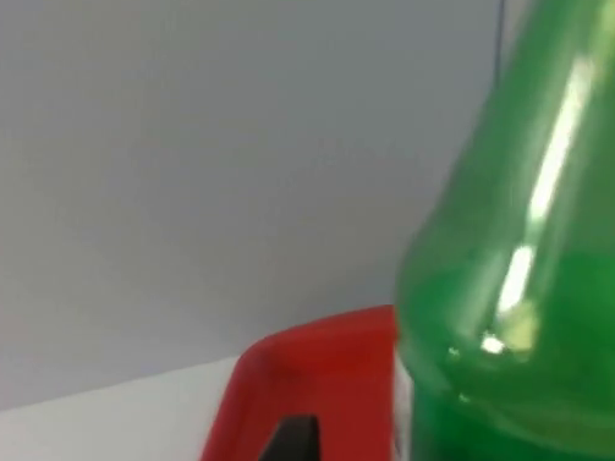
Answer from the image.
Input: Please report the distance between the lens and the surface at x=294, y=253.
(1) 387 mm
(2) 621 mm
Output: 1
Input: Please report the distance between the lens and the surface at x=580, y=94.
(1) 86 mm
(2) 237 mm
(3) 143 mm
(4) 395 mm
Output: 4
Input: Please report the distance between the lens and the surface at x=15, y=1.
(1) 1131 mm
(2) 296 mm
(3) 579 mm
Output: 2
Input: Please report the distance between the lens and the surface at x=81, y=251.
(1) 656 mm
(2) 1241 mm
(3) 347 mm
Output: 3
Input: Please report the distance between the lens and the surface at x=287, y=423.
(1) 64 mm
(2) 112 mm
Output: 2
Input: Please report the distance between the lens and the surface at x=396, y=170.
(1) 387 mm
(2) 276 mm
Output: 1
